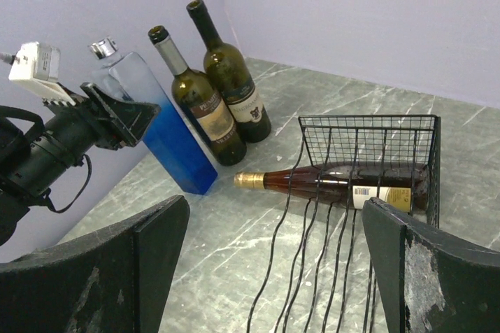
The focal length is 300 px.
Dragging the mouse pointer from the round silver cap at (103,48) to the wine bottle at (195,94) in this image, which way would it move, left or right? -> Right.
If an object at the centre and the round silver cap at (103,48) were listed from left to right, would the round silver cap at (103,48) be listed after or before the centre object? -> Before.
